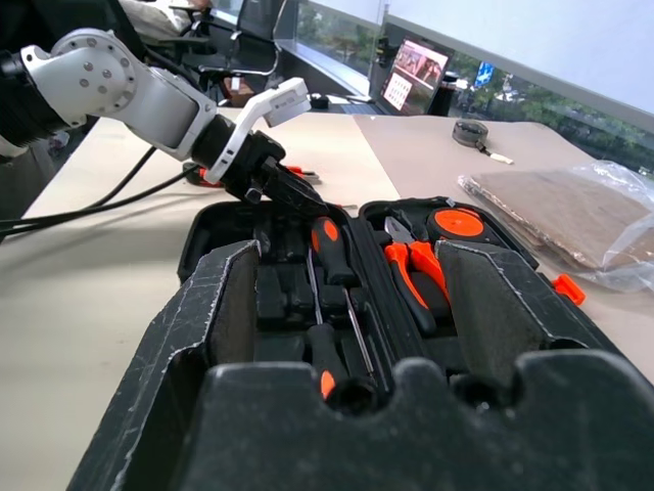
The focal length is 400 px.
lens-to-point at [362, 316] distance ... 282 mm
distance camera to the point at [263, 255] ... 329 mm
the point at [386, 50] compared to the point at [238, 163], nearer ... The point at [238, 163]
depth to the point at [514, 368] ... 64 mm
